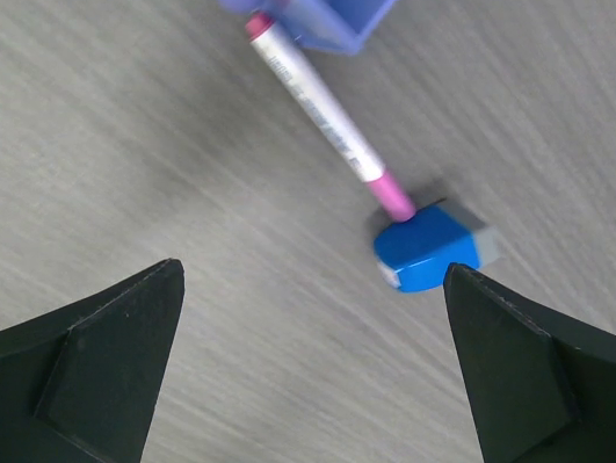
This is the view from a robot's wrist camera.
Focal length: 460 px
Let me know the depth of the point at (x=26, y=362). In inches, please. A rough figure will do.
~3 in
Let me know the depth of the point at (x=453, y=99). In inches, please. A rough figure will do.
~9 in
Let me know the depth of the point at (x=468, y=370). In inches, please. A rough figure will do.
~5 in
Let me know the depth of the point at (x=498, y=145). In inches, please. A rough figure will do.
~10 in
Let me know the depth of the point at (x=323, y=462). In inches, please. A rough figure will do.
~12 in
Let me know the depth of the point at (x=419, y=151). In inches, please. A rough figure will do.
~9 in
